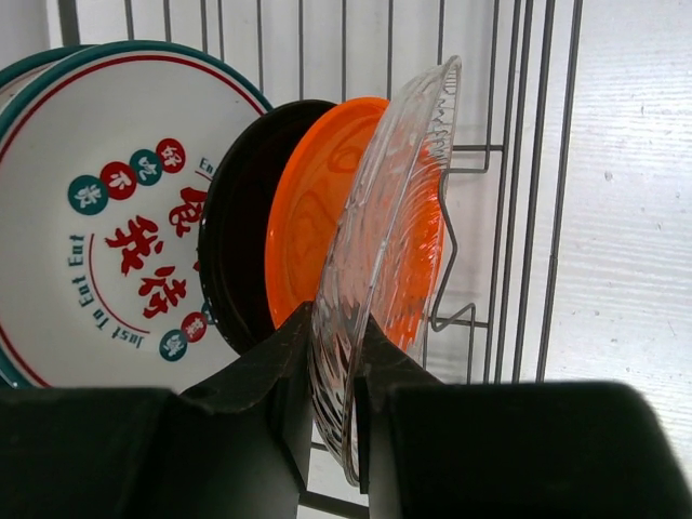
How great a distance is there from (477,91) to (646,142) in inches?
3.96

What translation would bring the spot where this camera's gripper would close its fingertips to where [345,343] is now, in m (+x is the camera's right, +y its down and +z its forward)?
(0.005, 0.005, -0.033)

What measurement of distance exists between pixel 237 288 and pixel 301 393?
105mm

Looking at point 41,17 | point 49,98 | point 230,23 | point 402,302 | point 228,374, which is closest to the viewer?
point 228,374

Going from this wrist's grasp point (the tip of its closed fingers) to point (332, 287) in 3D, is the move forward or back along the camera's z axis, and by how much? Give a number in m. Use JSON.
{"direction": "back", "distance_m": 0.026}

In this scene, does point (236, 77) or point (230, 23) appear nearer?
point (236, 77)

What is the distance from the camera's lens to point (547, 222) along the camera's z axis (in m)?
0.265

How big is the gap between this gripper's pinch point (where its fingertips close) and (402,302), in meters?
0.080

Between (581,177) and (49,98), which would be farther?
(581,177)

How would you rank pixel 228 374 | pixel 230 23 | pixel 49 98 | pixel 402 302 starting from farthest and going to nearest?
pixel 230 23, pixel 402 302, pixel 49 98, pixel 228 374

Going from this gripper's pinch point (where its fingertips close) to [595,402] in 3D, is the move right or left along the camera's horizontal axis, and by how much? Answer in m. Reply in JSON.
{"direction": "right", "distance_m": 0.025}

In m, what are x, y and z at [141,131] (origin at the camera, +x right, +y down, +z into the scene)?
(-0.104, -0.067, 0.209)

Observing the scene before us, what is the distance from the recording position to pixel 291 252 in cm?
18.1

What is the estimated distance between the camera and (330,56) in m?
0.291

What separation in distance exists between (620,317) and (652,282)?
0.090ft

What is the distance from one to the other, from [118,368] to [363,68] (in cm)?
23.6

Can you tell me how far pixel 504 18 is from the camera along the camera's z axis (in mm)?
253

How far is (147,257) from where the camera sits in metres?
0.223

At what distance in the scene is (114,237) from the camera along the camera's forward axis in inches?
8.12

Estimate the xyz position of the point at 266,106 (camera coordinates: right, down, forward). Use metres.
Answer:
(-0.051, -0.098, 0.260)

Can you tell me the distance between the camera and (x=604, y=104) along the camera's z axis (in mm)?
243

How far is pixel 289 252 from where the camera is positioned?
18.0 cm

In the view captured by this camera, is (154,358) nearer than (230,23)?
Yes

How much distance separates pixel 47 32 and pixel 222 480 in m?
0.500

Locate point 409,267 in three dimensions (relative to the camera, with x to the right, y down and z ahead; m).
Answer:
(0.031, 0.001, 0.219)

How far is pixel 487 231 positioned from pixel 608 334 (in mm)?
99

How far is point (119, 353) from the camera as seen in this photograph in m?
0.214
